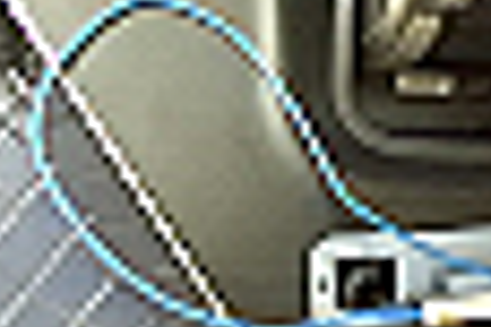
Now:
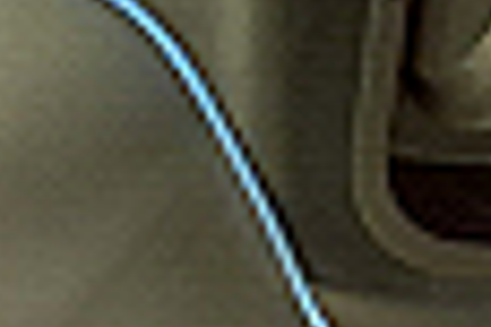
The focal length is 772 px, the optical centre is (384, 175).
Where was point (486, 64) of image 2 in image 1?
[391, 20]
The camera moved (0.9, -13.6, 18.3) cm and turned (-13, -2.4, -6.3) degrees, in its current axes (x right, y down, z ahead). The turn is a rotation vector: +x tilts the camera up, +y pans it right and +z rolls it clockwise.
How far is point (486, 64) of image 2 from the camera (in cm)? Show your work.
Same point in image 1: (391, 20)
Lens distortion: small
Without the rotation = (391, 20) rotated by (13, 2.4, 6.3) degrees = (454, -171)
Shift in y = -171 - 64 = -235 px
Pixels from centre = -171 - 175 = -346 px
Depth = (focal length · move down - pixels from centre · move ahead) / shift = (772 · (-13.6) - (-346) · 18.3) / (-235) = (-10499.2 - (-6331.8)) / (-235) = -4167.4 / (-235) = 17.7 cm
